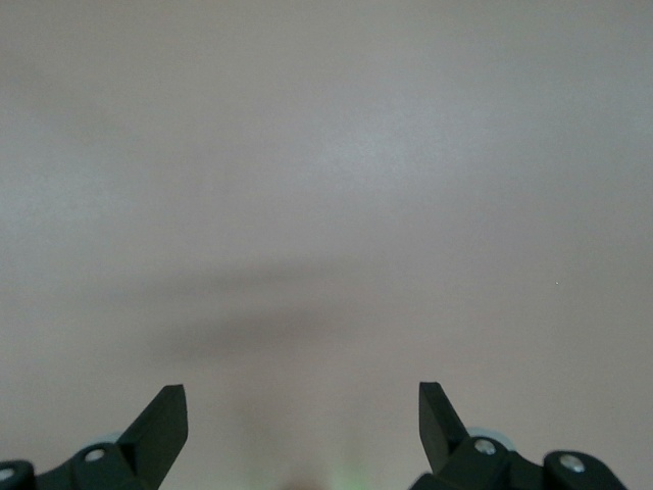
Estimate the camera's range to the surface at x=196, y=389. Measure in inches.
About 26.9 inches from the camera.
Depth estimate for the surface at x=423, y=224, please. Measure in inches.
About 25.4 inches from the camera.
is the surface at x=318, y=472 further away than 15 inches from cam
yes
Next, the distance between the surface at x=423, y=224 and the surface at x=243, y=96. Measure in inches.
About 13.9 inches, straight-line.
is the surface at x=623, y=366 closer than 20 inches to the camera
no
